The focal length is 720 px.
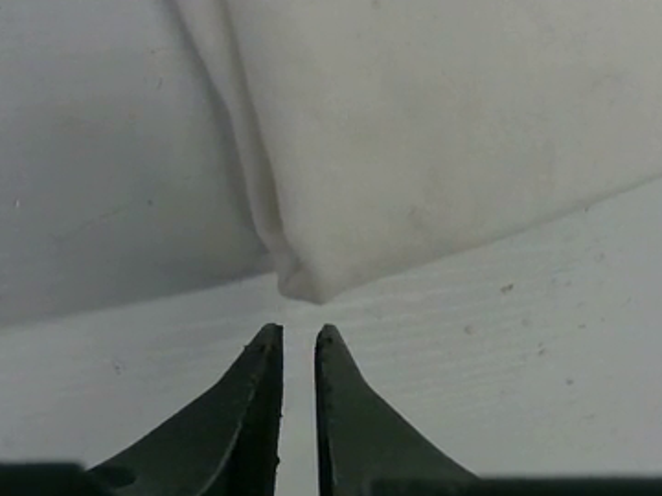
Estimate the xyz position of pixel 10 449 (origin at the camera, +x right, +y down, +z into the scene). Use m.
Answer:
(-0.077, 0.048, 0.171)

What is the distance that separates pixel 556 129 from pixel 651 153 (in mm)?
26

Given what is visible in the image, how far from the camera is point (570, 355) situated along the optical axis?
0.707 ft

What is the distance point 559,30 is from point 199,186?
7.9 centimetres

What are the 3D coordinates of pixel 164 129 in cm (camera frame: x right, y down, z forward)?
(-3.2, -2.3, 14.0)

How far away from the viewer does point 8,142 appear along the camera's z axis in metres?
0.132

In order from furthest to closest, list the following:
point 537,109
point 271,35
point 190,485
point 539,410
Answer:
point 539,410
point 537,109
point 271,35
point 190,485

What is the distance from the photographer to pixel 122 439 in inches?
7.07

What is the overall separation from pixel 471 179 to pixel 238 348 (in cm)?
7.1

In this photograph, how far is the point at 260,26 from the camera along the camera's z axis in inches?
4.78

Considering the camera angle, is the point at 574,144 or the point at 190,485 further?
the point at 574,144

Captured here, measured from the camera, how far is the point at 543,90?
0.143 metres

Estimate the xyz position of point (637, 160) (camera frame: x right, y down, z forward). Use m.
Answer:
(0.066, -0.019, 0.154)

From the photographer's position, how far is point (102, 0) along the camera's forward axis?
0.124m

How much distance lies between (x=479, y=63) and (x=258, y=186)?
49 millimetres

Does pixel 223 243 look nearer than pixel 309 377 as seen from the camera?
Yes

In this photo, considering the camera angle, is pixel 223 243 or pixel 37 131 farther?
pixel 223 243

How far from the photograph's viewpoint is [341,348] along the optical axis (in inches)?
5.29

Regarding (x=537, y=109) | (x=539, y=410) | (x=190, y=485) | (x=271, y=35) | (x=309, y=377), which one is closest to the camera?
(x=190, y=485)

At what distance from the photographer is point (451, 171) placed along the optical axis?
0.140 meters

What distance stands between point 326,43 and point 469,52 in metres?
0.029

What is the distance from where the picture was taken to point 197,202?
0.151 metres

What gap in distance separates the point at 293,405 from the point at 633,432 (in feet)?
0.432
